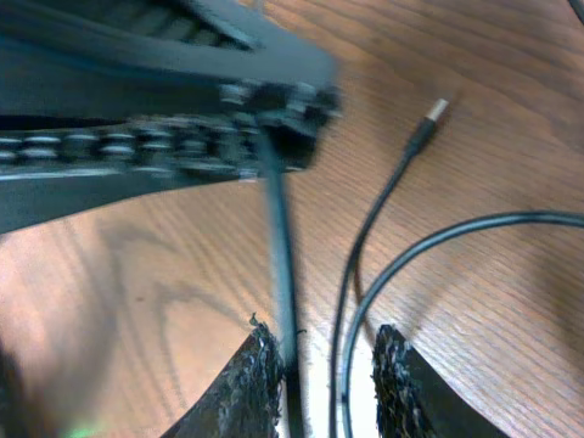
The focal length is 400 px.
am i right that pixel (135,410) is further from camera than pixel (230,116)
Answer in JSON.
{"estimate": true}
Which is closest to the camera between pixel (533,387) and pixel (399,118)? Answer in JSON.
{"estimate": "pixel (533,387)"}
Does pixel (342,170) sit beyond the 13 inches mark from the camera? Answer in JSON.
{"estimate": false}
